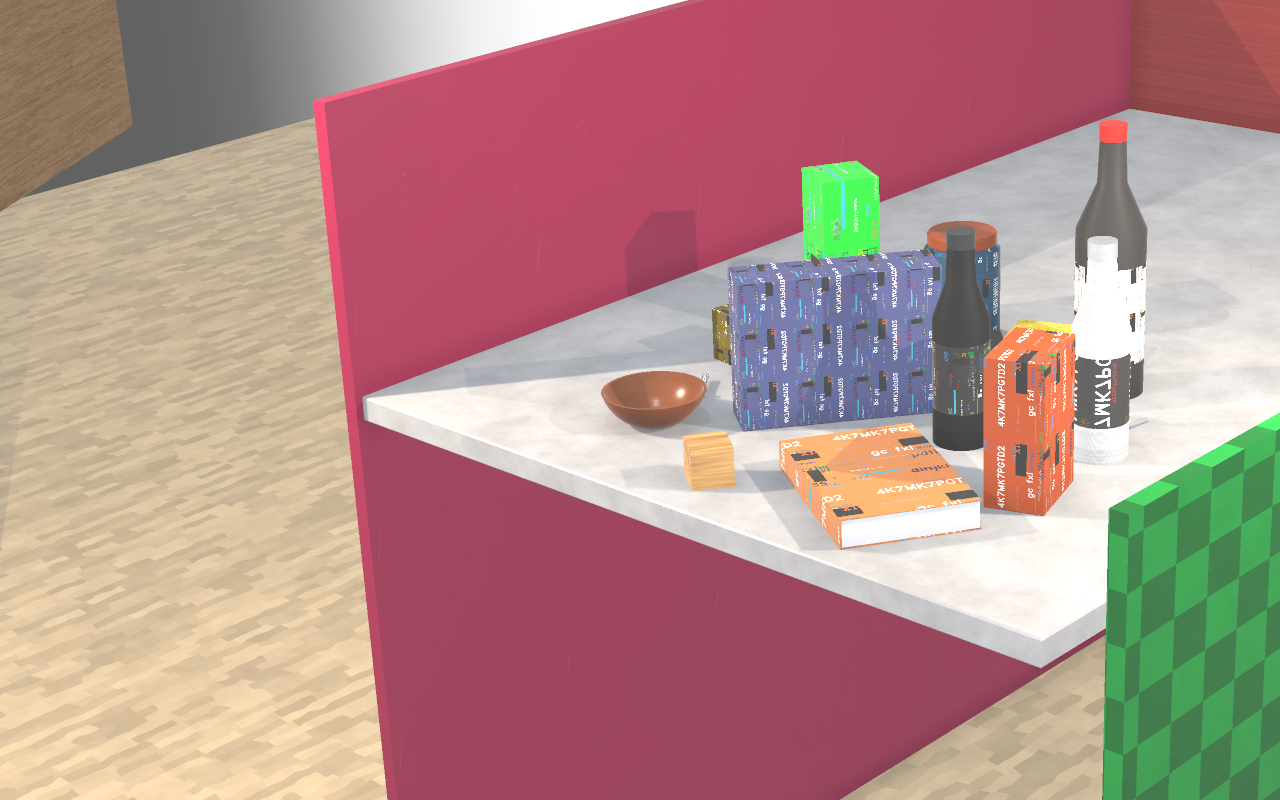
How far back from the lens is the bowl at (654, 398) in m? 2.61 m
Checking: how far is the spot at pixel (292, 130) from my camera right now in m? 7.43 m
For this image, determine the depth of the box at (832, 339). I need it in m. 2.51 m
Of the two, the spot at pixel (577, 751) and the cube at (708, 460), which one is farther back? the spot at pixel (577, 751)
distance the spot at pixel (853, 337) and the spot at pixel (577, 751)
I need it in m. 0.85 m
